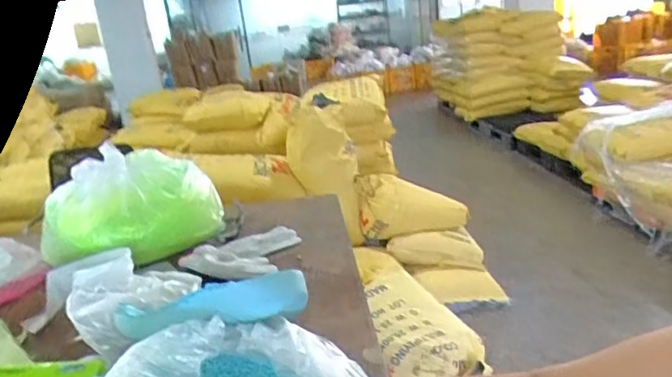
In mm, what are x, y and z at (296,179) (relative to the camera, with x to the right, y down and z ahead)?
(-195, -46, 2741)

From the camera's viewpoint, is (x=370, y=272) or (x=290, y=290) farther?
(x=370, y=272)

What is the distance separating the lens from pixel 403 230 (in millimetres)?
2553

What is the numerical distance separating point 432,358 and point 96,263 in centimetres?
89.5

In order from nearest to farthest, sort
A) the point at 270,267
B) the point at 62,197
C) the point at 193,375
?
the point at 193,375 → the point at 270,267 → the point at 62,197

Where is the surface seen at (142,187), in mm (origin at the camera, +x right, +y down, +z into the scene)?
(-393, -2, 1116)

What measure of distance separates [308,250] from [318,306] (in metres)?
0.210

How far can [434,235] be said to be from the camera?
2.527 metres

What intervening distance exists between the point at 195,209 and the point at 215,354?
570 millimetres

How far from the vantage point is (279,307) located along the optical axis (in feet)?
2.254

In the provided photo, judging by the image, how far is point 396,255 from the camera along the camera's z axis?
2.467 m

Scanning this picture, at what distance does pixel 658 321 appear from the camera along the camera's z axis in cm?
234.2

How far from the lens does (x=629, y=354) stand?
11.43 inches

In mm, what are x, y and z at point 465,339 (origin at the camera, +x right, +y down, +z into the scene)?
(356, 413, 1509)

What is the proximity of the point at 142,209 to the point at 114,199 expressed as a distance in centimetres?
5.6

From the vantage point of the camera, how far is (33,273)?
3.665ft

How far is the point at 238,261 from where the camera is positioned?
100.9 cm

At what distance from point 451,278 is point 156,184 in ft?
5.193

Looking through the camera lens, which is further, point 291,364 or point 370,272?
point 370,272

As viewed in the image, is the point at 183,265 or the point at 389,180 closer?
the point at 183,265

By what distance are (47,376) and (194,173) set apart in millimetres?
621

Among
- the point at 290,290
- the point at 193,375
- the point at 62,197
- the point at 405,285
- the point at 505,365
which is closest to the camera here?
the point at 193,375

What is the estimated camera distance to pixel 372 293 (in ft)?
5.454
